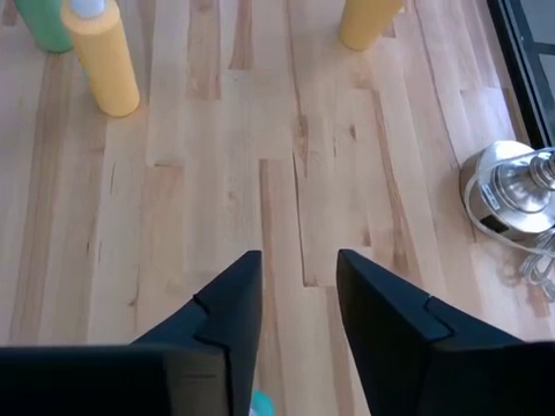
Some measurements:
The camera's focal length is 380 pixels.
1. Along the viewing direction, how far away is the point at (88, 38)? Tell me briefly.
From where the picture was taken, the point at (88, 38) is about 12.7 inches away.
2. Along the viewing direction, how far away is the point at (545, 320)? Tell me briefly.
From where the picture was taken, the point at (545, 320) is about 18.2 inches away.
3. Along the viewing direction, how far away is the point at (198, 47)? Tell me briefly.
From where the picture was taken, the point at (198, 47) is about 19.4 inches away.
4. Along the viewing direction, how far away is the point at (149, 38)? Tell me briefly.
From where the picture was taken, the point at (149, 38) is about 19.0 inches away.
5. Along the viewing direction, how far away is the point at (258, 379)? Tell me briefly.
From where the picture was taken, the point at (258, 379) is about 15.0 inches away.
